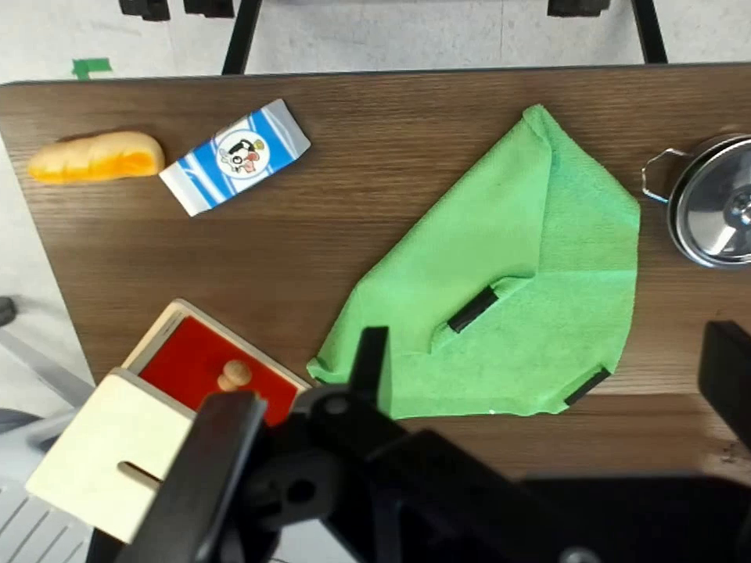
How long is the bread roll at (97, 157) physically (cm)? ~10.0 centimeters
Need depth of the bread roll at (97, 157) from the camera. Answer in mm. ~416 millimeters
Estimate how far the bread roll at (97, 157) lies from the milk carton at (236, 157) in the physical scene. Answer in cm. ~11.1 centimeters
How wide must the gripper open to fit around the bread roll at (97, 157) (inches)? ~1.3 inches
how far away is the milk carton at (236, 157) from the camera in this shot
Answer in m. ~0.394 meters
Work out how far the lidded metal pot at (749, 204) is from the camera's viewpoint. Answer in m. ~0.410 meters
